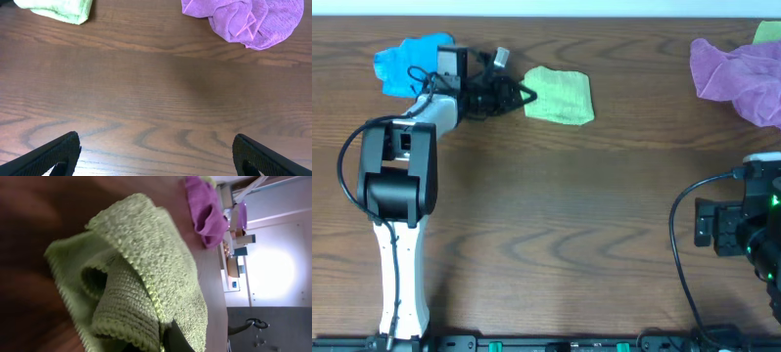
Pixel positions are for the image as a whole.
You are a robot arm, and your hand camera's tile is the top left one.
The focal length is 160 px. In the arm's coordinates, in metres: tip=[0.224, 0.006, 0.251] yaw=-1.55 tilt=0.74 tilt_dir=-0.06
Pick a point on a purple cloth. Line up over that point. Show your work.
Purple cloth: pixel (243, 22)
Where the gripper would land: (145, 140)
Gap right in the image ≈ 0.240 m
Gap up in the image ≈ 0.282 m
Image right, in the arm's axes = (cos(yaw), sin(yaw)) = (cos(-1.55), sin(-1.55)) = (0.021, -1.000)
Image up, in the arm's axes = (-sin(yaw), cos(yaw)) = (1.000, 0.021)
Move = gap right × image right + gap up × image up = 0.240 × (0.021, -1.000) + 0.282 × (1.000, 0.021) = (0.287, -0.234) m
New position = tip + move = (0.224, 0.006) + (0.287, -0.234) = (0.511, -0.228) m
Length of the move = √(0.287² + (-0.234)²) = 0.370 m
Lined up before the move (within 0.02 m)? 0.370 ≥ 0.02, so no
